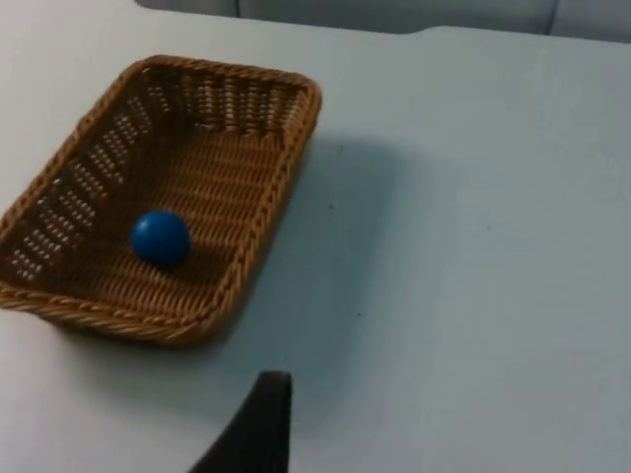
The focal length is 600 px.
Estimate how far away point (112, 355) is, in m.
0.444
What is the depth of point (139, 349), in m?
0.447
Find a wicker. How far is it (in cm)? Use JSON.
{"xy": [200, 140], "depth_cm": 58.8}
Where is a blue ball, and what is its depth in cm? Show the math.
Pixel: (161, 240)
Endpoints: (131, 239), (189, 239)
Apparent size = 189 − 131 = 58 px
Real size ≈ 4.4 cm
Depth = focal length × real size ÷ apparent size = 600 × 4.4 ÷ 58 = 45.5 cm
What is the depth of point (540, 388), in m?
0.425
